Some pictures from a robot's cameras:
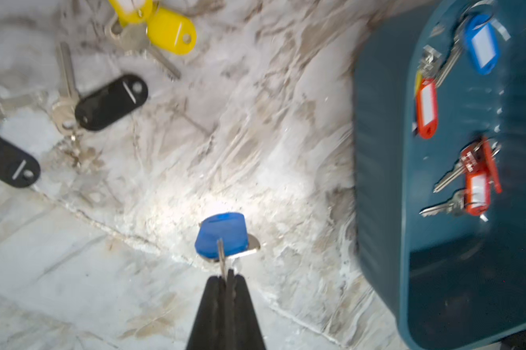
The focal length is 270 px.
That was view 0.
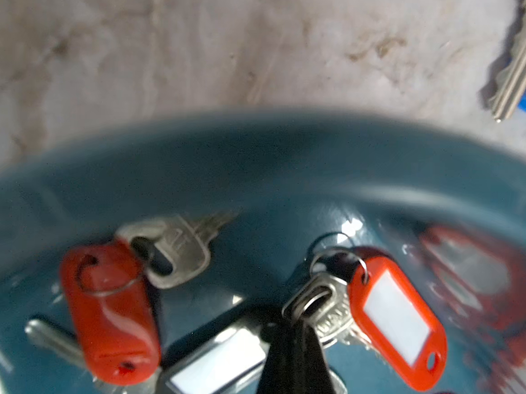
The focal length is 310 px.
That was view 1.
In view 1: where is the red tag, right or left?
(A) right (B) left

(B) left

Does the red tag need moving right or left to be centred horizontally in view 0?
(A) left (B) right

(A) left

